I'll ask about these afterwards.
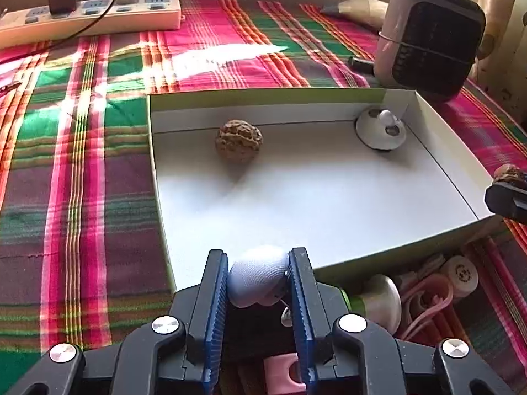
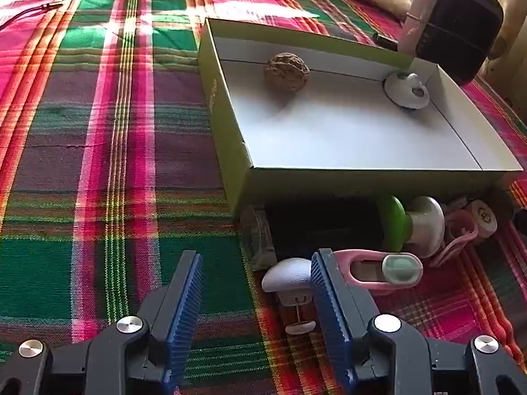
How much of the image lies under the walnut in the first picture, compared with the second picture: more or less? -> less
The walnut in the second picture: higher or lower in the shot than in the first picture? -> higher
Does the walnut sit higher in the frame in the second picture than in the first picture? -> yes
